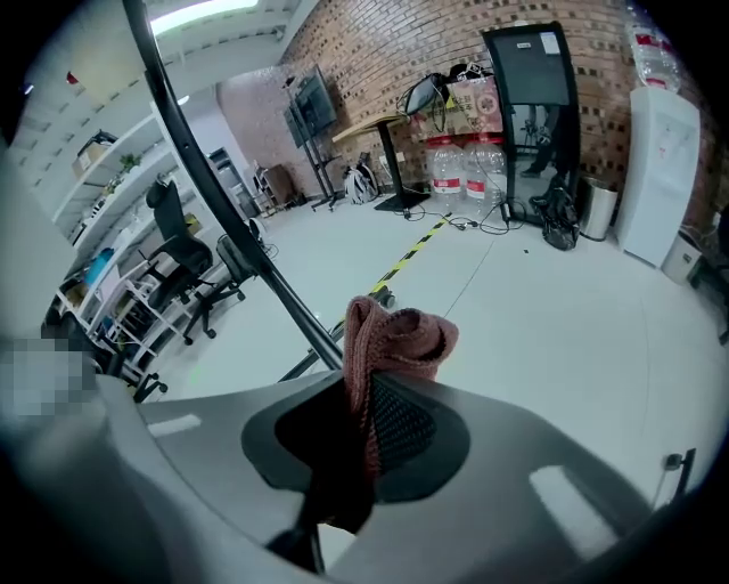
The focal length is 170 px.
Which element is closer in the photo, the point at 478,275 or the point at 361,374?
the point at 361,374

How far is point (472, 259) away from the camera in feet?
2.160

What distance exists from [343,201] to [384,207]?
0.893 meters

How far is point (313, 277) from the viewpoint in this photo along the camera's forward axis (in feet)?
3.211

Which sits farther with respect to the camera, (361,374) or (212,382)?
(212,382)

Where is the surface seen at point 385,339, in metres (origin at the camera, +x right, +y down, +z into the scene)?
(0.015, 0.029, 0.102)

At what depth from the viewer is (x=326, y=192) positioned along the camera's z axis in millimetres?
1927

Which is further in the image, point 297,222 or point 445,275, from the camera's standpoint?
point 297,222

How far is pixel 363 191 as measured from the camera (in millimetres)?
1576

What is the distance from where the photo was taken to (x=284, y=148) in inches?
89.11

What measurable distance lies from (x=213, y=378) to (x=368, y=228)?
1326 mm

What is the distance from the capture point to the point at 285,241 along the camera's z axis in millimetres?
1684

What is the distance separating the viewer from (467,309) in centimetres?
51.6

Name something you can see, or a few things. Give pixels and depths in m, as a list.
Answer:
- cloth (393, 337): 0.102 m

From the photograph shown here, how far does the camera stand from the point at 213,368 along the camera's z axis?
73.4 centimetres

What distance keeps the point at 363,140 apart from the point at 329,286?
1593 mm

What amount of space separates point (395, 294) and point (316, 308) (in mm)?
371

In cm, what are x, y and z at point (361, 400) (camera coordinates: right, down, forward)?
(0.0, 6.4, 9.2)
